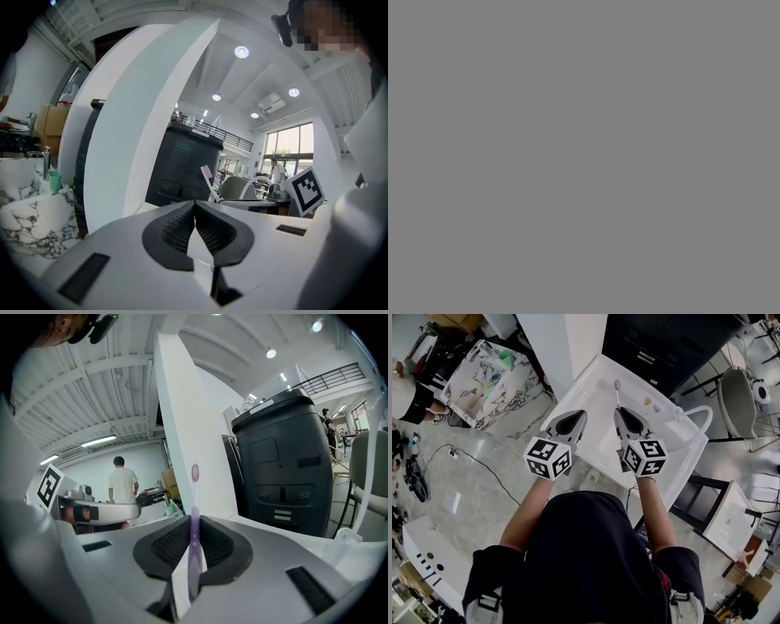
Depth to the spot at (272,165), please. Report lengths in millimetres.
4333mm

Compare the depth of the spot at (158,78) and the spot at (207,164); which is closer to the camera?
the spot at (158,78)

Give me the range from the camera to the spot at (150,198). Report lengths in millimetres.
620mm

